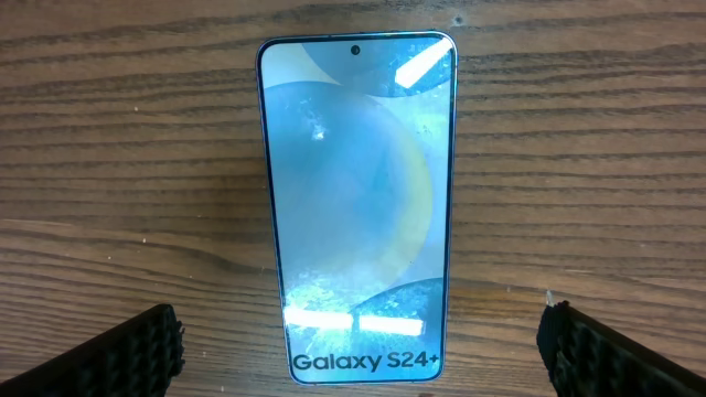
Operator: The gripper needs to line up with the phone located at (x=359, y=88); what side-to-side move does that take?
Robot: Seen from the wrist camera, the phone located at (x=359, y=88) is offset from the fingertips by 0.3 cm to the right.
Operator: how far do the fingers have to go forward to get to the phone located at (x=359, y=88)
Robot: The remaining forward travel before the fingers are even with the phone located at (x=359, y=88) is 6.9 cm.
